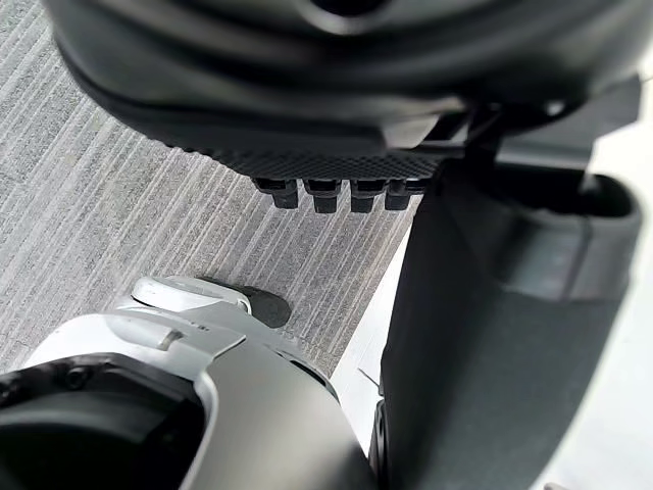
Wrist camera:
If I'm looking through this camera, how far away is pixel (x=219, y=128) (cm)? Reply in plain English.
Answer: It's 5.7 cm away.
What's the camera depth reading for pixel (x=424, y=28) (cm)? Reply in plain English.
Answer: Close to 4.1 cm.
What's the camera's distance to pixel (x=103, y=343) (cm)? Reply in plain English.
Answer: Estimated at 8.7 cm.
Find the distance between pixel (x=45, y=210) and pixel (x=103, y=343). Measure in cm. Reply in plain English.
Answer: Best guess: 64.4 cm.
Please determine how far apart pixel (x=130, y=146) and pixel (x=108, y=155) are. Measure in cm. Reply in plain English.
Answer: Best guess: 4.0 cm.
